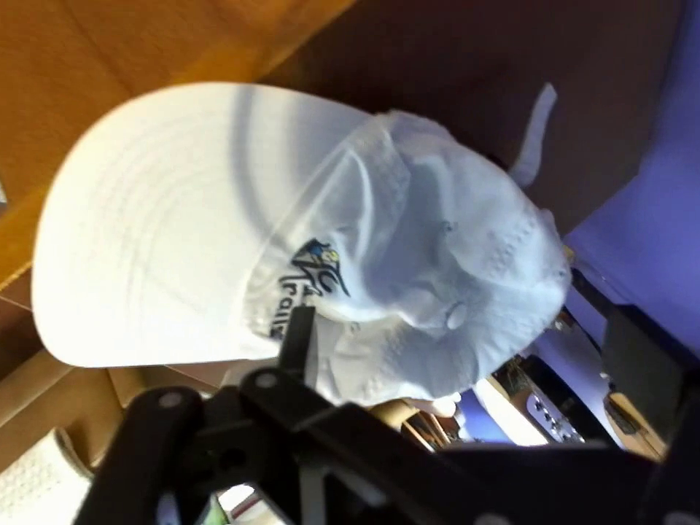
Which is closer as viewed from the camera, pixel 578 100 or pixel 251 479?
pixel 251 479

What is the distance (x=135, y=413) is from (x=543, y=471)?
7.6 cm

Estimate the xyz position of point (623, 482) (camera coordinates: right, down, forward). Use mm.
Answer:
(45, 36, 86)

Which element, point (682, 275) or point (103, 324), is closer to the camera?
point (103, 324)

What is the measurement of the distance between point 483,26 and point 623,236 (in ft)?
1.65

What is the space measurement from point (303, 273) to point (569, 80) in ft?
0.74

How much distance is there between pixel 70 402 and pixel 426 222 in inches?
77.68

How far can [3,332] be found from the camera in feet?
6.99

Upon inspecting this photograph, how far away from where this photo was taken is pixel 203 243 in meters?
0.21

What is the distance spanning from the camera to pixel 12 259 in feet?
0.67

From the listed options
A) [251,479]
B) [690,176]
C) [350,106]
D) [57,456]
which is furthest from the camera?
[57,456]

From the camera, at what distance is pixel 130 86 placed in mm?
226

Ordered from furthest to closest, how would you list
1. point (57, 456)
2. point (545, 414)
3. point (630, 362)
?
1. point (57, 456)
2. point (545, 414)
3. point (630, 362)

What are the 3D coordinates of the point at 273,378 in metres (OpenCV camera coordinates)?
(-0.016, 0.025, 0.116)

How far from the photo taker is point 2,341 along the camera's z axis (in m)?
2.16

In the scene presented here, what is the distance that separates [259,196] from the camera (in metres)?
0.21

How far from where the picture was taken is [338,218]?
21.5 centimetres

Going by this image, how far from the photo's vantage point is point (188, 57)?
0.22 metres

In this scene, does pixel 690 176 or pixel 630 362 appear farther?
pixel 690 176

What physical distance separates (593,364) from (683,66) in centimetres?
69.1

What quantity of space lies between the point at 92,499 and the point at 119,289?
13.1 centimetres

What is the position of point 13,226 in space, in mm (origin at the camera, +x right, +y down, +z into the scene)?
(-131, -14, 211)

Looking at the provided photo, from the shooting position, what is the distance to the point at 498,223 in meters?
0.25
